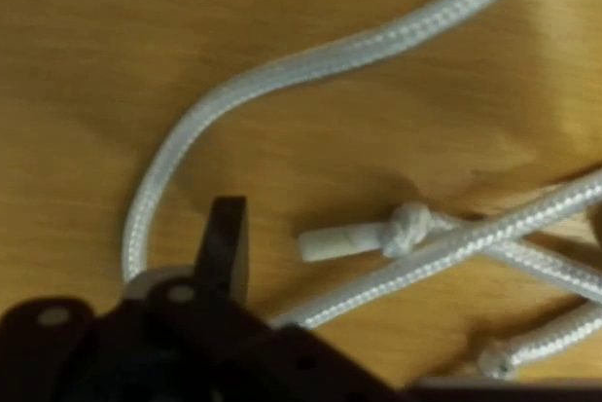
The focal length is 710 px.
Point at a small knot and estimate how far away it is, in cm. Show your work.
Pixel: (407, 228)
Endpoints: (381, 249), (427, 208)
Size in the image = √((427 - 381)² + (249 - 208)²) = 62 px
Actual size ≈ 1.4 cm
Distance = focal length × actual size / size in the image = 710 × 1.4 / 62 = 16.0 cm
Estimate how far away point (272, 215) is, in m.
0.172
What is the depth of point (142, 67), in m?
0.160
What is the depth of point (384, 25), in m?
0.153
